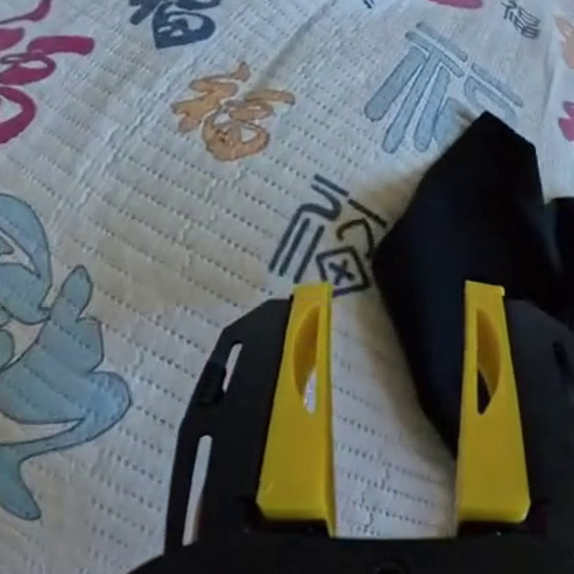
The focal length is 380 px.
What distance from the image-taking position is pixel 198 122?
10.60 inches

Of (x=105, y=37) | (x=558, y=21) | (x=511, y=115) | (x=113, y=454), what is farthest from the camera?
(x=558, y=21)

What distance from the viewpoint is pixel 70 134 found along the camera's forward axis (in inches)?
10.10

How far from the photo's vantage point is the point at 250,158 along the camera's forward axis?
0.268m

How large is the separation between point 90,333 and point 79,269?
0.041m

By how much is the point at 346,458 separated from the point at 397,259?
14.3cm

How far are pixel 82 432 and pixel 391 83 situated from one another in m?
0.362

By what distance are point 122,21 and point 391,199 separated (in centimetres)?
28.5

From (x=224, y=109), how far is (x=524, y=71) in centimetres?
38.8

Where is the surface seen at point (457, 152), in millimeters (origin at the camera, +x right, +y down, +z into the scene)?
(145, -121, 300)

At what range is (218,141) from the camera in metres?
0.268

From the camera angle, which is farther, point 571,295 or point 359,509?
point 571,295

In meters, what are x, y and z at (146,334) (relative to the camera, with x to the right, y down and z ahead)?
(-0.089, 0.029, 0.238)

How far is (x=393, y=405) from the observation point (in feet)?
0.827

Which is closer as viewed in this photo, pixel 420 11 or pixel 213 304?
pixel 213 304

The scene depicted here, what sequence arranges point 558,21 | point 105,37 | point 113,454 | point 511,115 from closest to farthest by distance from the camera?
point 113,454 → point 105,37 → point 511,115 → point 558,21

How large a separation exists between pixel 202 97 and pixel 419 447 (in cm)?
30.4

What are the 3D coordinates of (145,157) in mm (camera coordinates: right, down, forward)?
(-104, -88, 260)

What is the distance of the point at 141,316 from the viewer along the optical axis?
0.786 ft

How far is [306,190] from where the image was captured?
268mm

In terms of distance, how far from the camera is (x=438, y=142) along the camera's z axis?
309 mm

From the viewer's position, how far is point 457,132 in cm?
31.9
